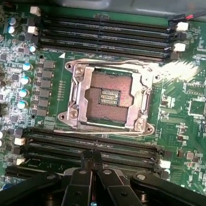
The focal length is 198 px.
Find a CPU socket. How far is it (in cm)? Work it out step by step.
Position in the image: (109, 97)
Edges: (69, 95), (149, 99)
Size in the image = √((149 − 69)² + (99 − 95)²) = 80 px
Real size ≈ 8.3 cm
Depth = focal length × real size ÷ size in the image = 198 × 8.3 ÷ 80 = 20.5 cm
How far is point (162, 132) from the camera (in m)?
0.205
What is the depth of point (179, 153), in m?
0.202
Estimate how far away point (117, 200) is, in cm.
7.9
